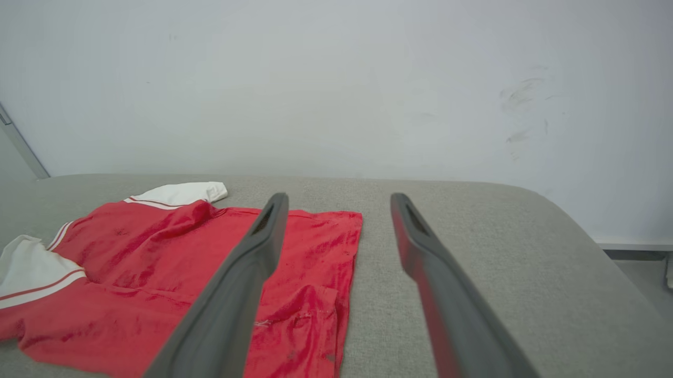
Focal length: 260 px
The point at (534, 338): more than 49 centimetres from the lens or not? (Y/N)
N
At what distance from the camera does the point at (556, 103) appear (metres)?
Approx. 0.514 metres
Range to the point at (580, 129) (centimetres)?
Approx. 53.3 centimetres
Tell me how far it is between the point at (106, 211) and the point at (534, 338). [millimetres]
Approx. 551 millimetres
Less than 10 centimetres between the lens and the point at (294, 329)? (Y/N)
N
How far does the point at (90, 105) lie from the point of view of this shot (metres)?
Approx. 0.671 metres
